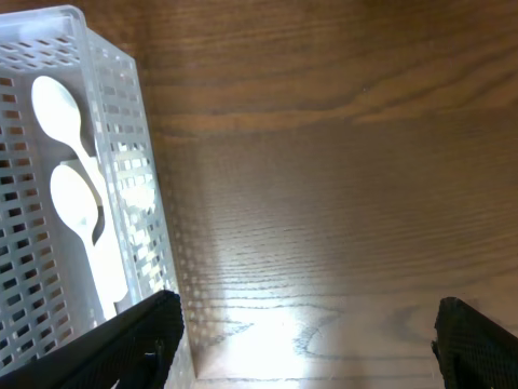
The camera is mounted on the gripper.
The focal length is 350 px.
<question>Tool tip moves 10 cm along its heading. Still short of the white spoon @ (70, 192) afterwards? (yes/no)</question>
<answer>yes</answer>
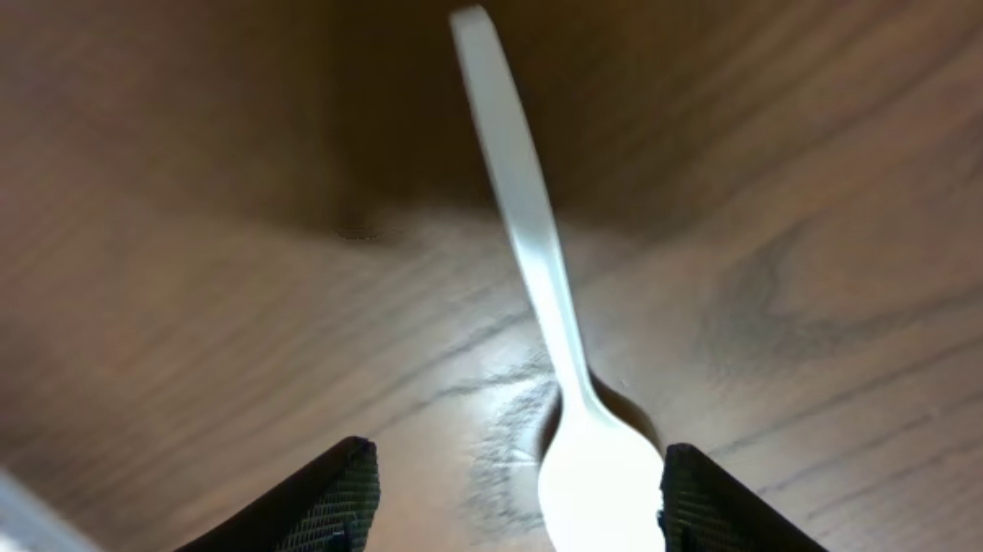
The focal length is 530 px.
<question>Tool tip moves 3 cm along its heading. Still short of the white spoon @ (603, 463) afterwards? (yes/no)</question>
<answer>yes</answer>
